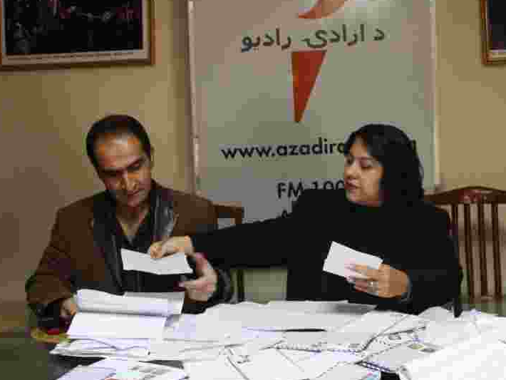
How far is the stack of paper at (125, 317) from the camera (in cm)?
181.8
